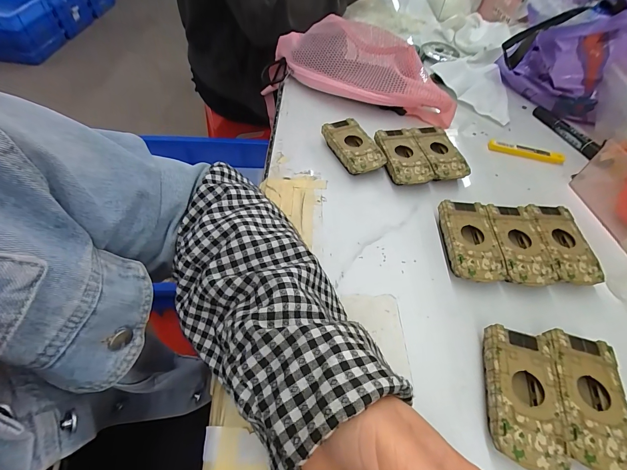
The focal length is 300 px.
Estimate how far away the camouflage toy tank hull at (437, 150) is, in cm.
40.7
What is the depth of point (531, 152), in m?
0.433
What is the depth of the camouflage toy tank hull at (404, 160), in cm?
39.9
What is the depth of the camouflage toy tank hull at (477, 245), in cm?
32.6
